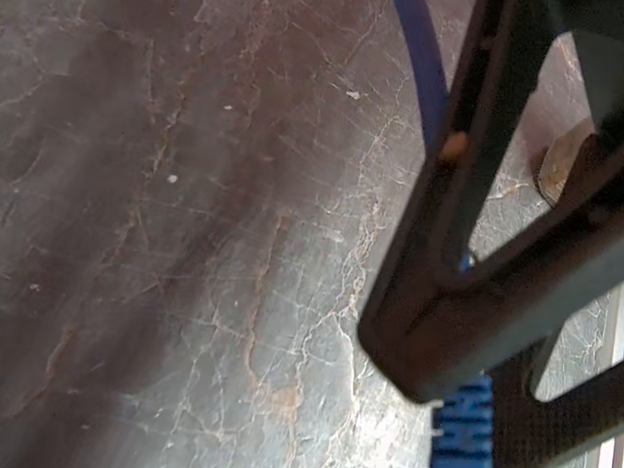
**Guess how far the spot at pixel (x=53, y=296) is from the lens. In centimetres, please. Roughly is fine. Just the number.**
20

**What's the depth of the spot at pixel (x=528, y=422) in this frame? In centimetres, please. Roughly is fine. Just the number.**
10

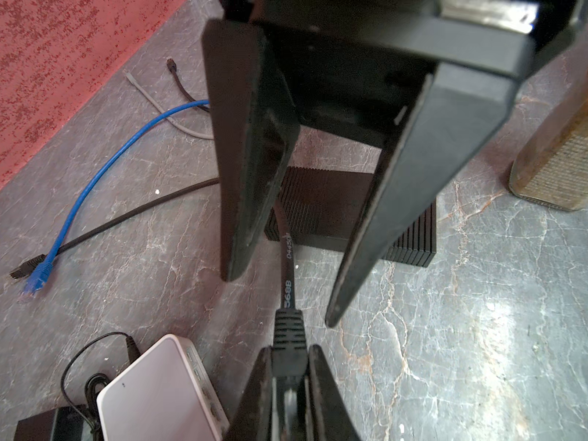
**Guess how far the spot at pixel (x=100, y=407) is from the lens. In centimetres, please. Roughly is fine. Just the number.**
18

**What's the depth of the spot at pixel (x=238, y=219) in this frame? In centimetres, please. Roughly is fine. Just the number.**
9

